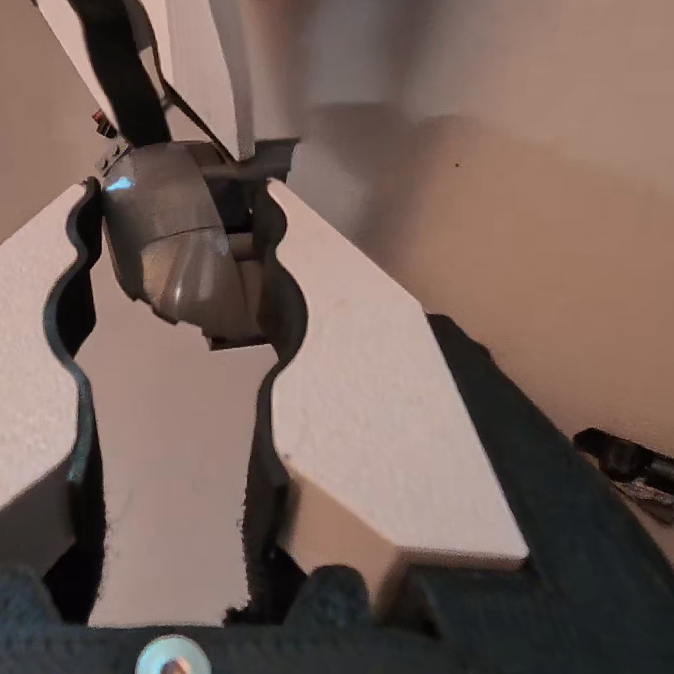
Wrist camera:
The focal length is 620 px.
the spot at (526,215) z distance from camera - 0.19 m
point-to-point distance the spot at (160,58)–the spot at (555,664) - 0.13 m
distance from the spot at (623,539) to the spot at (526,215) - 0.13 m
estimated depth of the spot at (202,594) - 0.21 m
